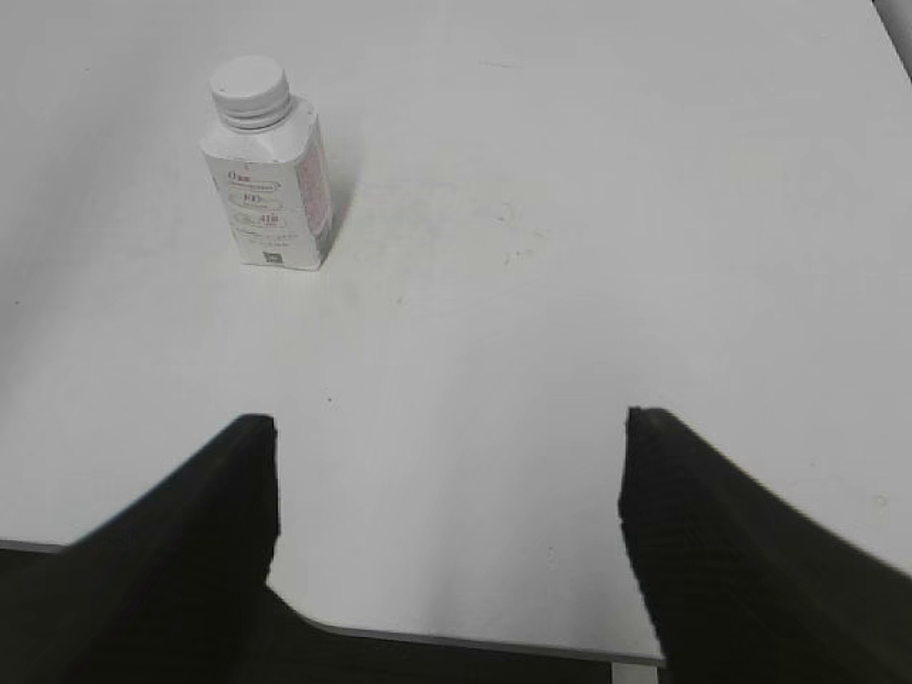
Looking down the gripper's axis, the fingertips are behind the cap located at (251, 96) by 27 centimeters.
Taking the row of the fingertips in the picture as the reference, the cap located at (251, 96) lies above it.
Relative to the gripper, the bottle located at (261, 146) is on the left.
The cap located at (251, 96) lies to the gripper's left.
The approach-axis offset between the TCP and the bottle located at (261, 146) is 28 centimeters.
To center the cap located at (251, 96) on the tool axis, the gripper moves 10 centimeters to the left and 3 centimeters up.
